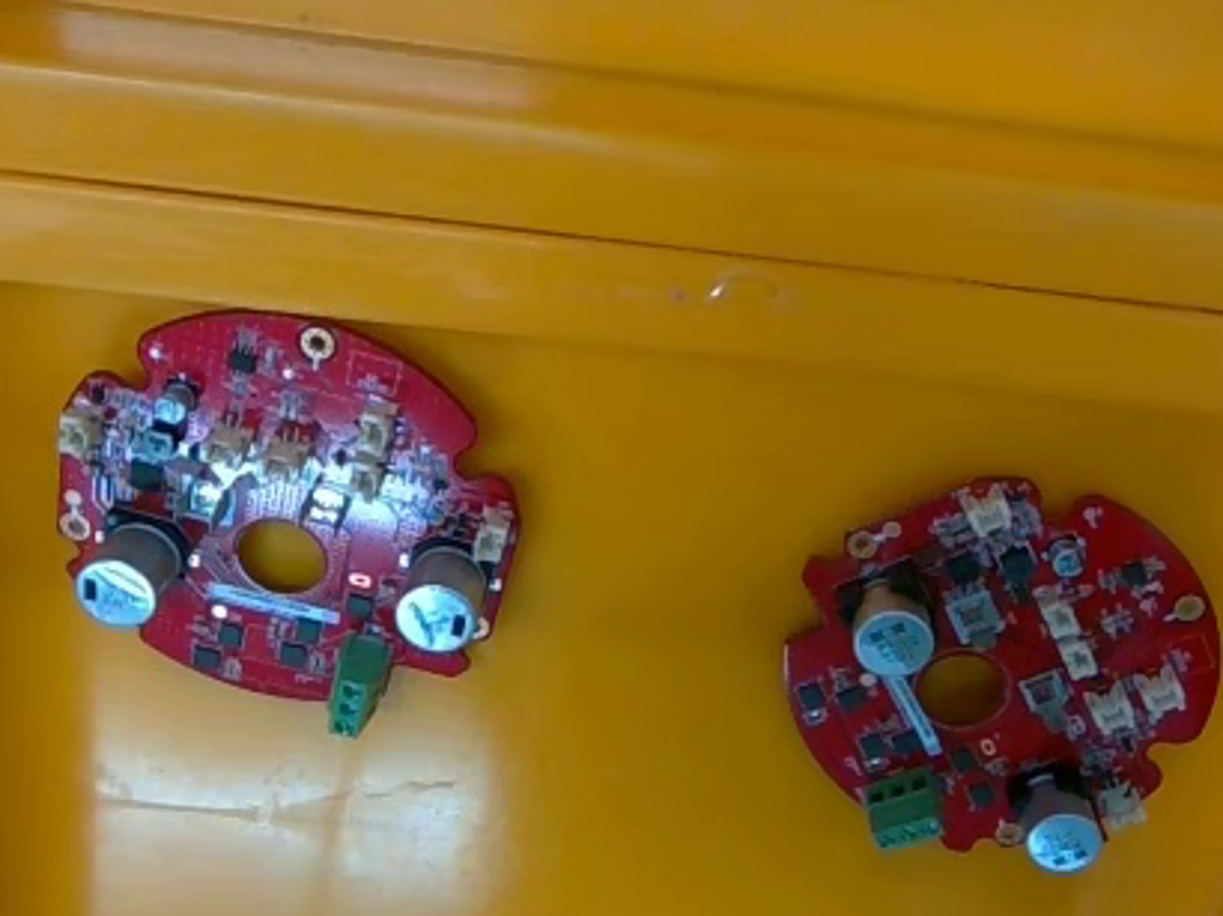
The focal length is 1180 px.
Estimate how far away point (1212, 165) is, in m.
0.22
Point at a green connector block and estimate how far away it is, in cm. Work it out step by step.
Location: (362, 672)
Opposite edges: (349, 734), (368, 638)
Span in pixels = sqrt((368 - 349)^2 + (734 - 638)^2) = 98 px
Actual span ≈ 2.0 cm
Depth = focal length * actual span / span in pixels = 1180 * 2.0 / 98 = 24.1 cm
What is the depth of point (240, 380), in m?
0.22
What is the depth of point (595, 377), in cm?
23.6
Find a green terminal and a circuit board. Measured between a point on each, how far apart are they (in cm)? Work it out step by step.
Green terminal: pixel (899, 810), depth ≈ 26.1 cm
Circuit board: pixel (1093, 640), depth ≈ 24.7 cm
Offset across the image ≈ 5.5 cm
Depth offset = 26.1 - 24.7 = 1.4 cm
Straight-line distance = sqrt(offset across the image^2 + depth offset^2) = sqrt(5.5^2 + 1.4^2) = 5.7 cm
